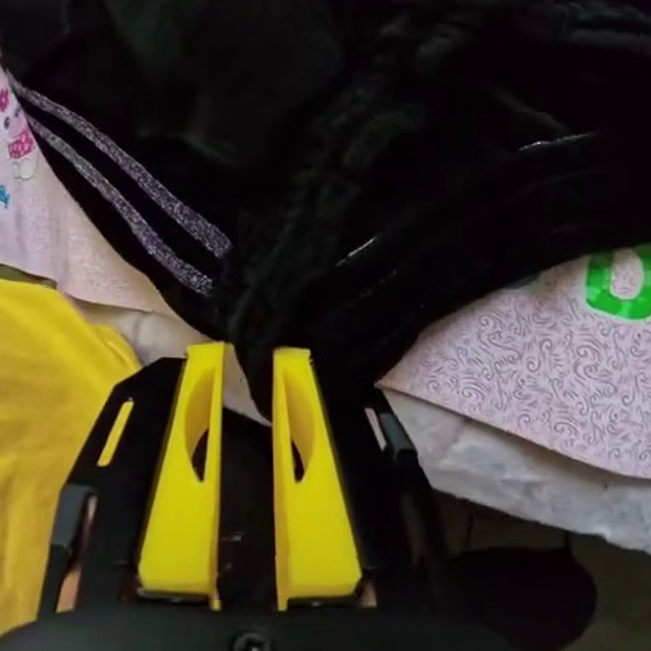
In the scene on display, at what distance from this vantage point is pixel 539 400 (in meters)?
0.20

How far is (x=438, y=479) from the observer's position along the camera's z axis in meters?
0.25

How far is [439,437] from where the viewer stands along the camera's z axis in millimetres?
238

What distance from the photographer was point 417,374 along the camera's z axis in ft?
0.77

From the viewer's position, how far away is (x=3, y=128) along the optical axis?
13.23 inches

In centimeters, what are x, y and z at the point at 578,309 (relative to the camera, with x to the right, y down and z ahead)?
(13.7, -1.0, 19.1)

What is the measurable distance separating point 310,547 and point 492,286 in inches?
7.05

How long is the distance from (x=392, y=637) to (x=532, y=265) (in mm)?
191

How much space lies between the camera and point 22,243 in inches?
14.45

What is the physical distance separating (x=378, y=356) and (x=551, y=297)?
10.2cm

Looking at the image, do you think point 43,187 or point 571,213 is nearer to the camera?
point 571,213

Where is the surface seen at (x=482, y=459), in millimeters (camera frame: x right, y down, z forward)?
(102, 81, 232)

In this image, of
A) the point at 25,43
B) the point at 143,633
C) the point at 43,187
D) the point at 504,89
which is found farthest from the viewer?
the point at 43,187

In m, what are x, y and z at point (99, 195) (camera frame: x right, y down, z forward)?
(-0.172, -0.105, 0.259)

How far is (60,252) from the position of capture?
0.33 meters

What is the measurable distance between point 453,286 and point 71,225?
1.081 ft

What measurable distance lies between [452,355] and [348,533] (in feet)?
0.58

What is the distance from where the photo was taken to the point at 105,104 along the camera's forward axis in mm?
239

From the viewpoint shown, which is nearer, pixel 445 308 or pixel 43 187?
pixel 445 308

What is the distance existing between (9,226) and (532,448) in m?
0.58

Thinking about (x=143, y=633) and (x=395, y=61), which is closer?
(x=143, y=633)

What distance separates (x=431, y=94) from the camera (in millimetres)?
183

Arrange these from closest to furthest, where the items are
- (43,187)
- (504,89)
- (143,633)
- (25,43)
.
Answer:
1. (143,633)
2. (504,89)
3. (25,43)
4. (43,187)
